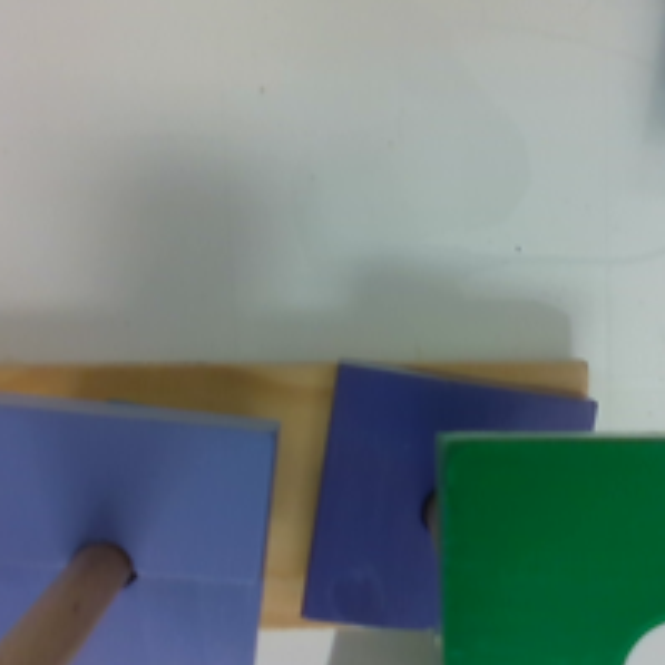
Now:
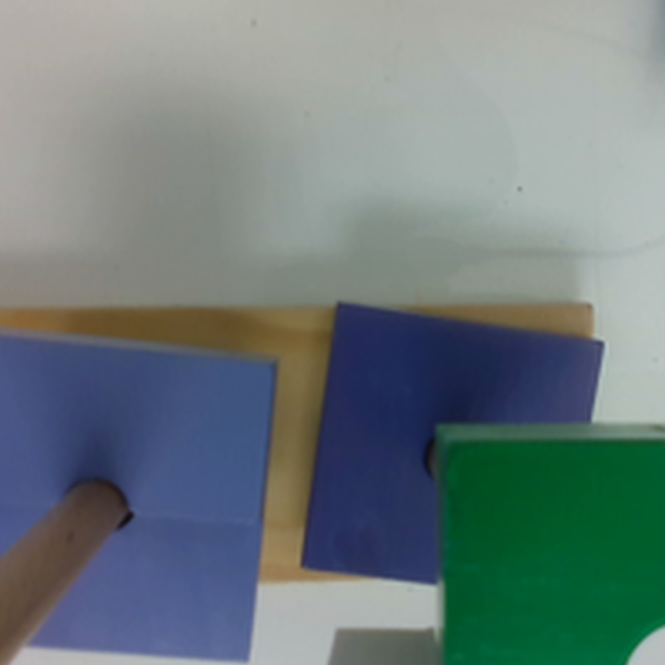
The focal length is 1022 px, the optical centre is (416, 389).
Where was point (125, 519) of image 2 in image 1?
[130, 579]
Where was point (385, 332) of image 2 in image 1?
[385, 391]
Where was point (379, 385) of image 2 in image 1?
[378, 442]
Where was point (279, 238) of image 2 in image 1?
[284, 295]
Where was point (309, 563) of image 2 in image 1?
[308, 612]
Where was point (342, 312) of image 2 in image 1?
[343, 371]
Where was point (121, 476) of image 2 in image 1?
[127, 539]
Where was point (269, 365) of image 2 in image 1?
[269, 432]
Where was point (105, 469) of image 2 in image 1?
[111, 532]
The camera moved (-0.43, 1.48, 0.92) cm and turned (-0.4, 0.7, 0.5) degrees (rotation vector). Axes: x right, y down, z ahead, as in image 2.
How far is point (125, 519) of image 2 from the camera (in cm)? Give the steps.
Same point in image 1: (130, 579)
Lens distortion: small
Corrected for the turn = (130, 579) rotated by (0.4, -0.7, -0.5) degrees = (119, 575)
Disparity in y = 575 − 519 = 56 px
Pixels from centre = 575 − 389 = 186 px
Depth = (focal length × move down − pixels from centre × move ahead) / disparity = (1022 × 1.48 − 186 × 0.92) / 56 = (1512.56 − 171.12) / 56 = 1341.44 / 56 = 24.0 cm
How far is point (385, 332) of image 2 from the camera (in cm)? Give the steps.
Same point in image 1: (385, 391)
Lens distortion: small
Corrected for the turn = (385, 391) rotated by (0.4, -0.7, -0.5) degrees = (372, 384)
Disparity in y = 384 − 332 = 52 px
Pixels from centre = 384 − 389 = -5 px
Depth = (focal length × move down − pixels from centre × move ahead) / disparity = (1022 × 1.48 − (-5) × 0.92) / 52 = (1512.56 − (-4.6)) / 52 = 1517.16 / 52 = 29.2 cm
